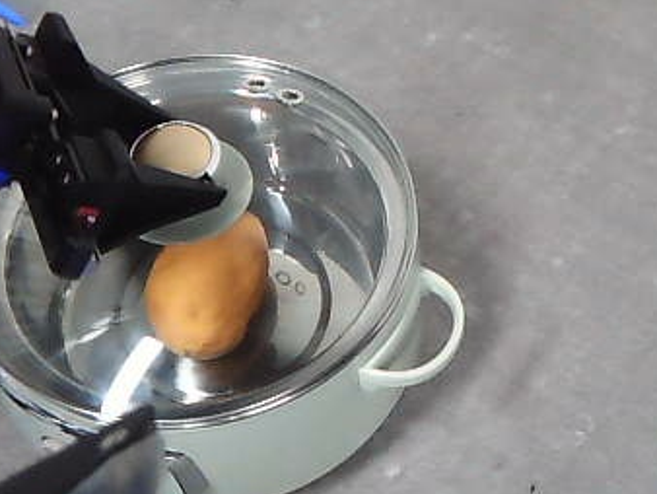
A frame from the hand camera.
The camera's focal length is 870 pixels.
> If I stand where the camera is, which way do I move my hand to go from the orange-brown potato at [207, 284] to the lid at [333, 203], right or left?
right
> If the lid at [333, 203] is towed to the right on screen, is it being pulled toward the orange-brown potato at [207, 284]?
no
